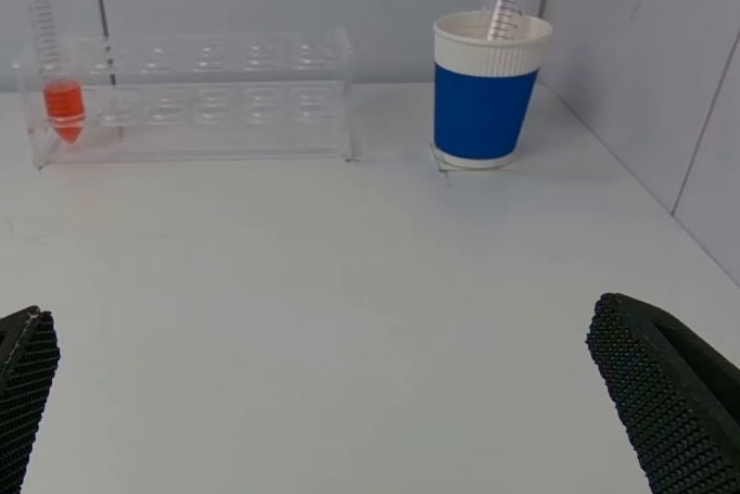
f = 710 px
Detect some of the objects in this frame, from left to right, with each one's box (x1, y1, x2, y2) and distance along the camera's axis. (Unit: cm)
1. clear test tube rack: [15, 28, 352, 169], 60.3 cm
2. blue paper cup: [434, 11, 551, 169], 46.2 cm

